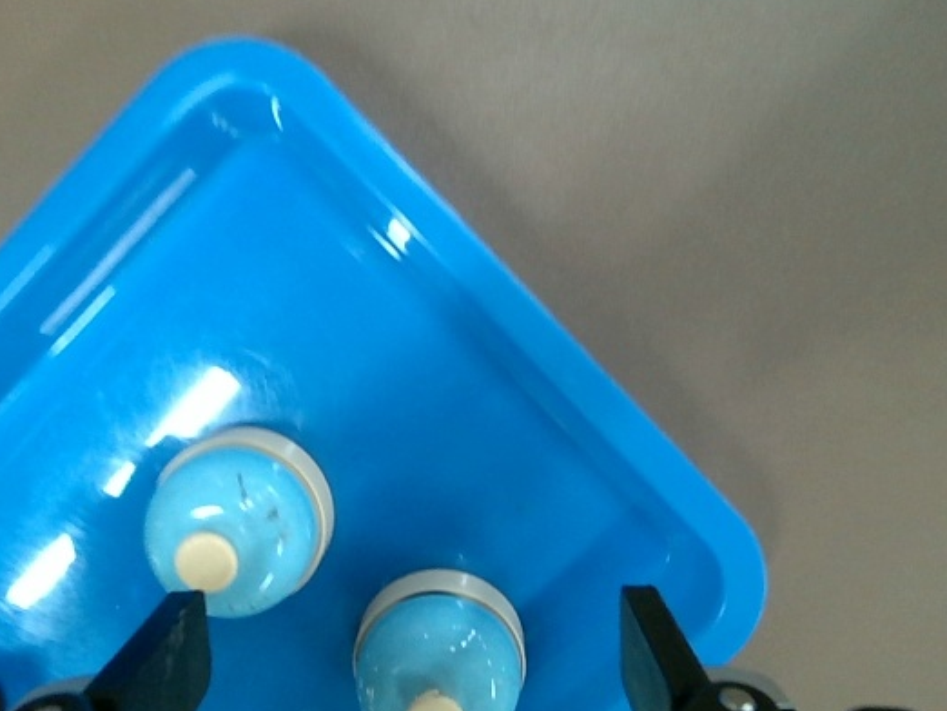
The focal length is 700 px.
the tray depth (from camera) (centimetres):
25.0
the cream button located at column 207, row 559 grip opening (centimetres):
1.9
